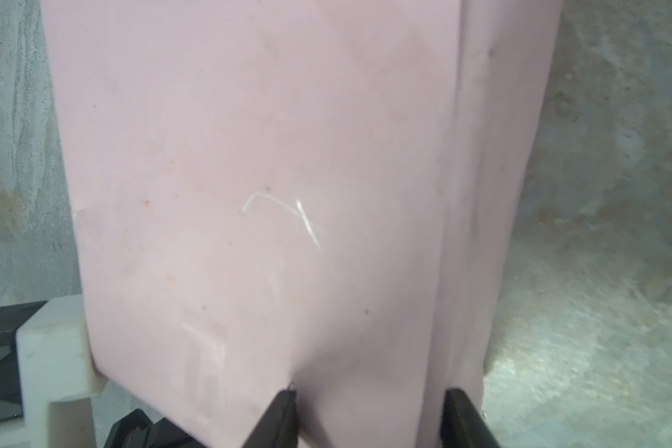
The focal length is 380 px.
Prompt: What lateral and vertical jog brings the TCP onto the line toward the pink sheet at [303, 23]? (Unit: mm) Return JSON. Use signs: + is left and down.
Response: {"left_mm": 15, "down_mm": -83}

